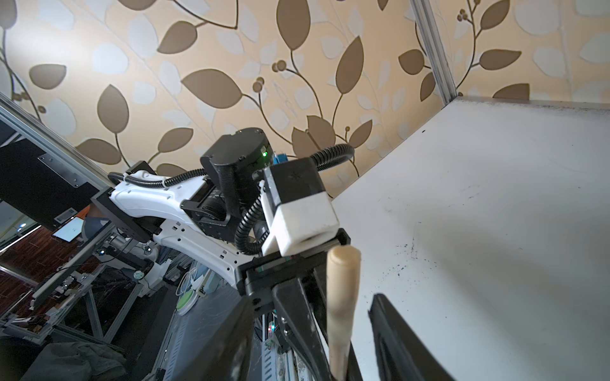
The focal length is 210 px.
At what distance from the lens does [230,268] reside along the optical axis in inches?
17.16

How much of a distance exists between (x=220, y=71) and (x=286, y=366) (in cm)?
69.0

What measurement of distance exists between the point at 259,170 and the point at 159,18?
0.589 meters

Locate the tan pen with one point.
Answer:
(343, 290)

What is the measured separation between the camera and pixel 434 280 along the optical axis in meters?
0.380

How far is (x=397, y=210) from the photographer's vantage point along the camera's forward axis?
1.764ft

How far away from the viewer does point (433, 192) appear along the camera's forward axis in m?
0.509

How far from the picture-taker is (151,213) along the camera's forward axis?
335mm

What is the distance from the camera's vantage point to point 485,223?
0.392 metres

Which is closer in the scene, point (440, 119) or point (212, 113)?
point (212, 113)

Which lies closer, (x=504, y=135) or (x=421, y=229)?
(x=421, y=229)

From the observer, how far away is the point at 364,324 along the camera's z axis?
400 millimetres

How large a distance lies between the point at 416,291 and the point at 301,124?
53.0cm

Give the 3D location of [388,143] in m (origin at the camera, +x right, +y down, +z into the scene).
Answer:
(0.280, -0.143, 0.795)

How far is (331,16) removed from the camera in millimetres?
606

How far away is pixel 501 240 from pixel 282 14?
69.1cm

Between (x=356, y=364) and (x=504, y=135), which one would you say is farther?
(x=504, y=135)

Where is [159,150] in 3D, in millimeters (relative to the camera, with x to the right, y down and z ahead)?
(-455, -95, 631)
